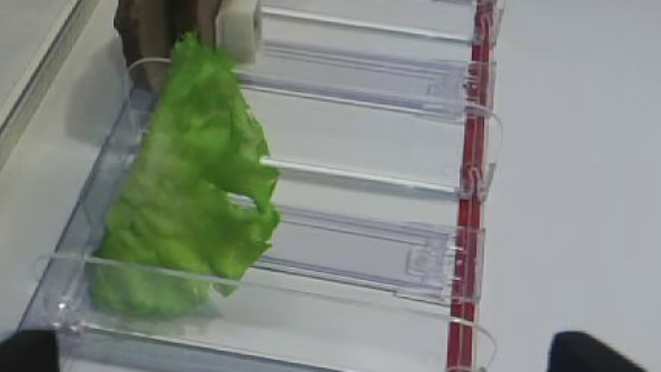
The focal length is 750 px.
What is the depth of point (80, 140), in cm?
38.4
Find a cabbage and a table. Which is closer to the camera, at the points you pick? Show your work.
Cabbage: pixel (188, 182), depth ≈ 29.1 cm
Table: pixel (644, 176), depth ≈ 38.2 cm
Compare the depths: 29.1 < 38.2
Closer to the camera: cabbage
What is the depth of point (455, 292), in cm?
33.6
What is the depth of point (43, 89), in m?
0.40
